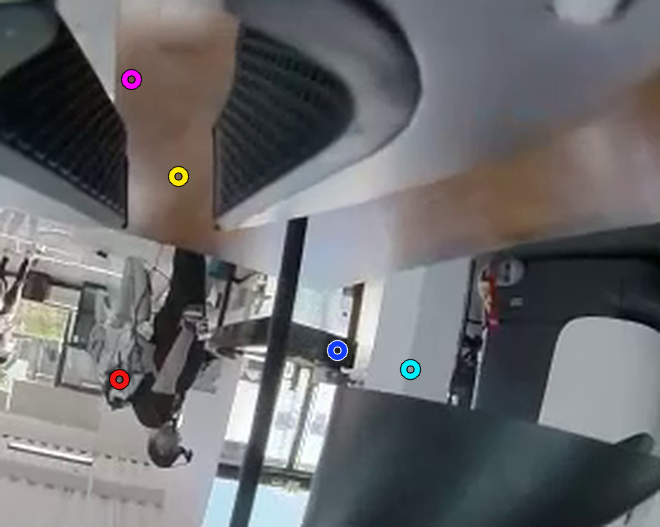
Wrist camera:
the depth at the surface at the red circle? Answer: Roughly 1.50 m
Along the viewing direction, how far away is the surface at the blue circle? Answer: Roughly 1.84 m
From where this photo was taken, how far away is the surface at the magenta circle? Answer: Roughly 0.39 m
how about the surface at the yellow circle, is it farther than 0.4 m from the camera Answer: Yep
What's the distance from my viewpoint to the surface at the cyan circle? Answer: Roughly 1.29 m
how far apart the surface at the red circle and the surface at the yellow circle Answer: Roughly 1.38 m
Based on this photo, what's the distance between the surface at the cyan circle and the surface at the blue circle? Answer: Roughly 0.60 m
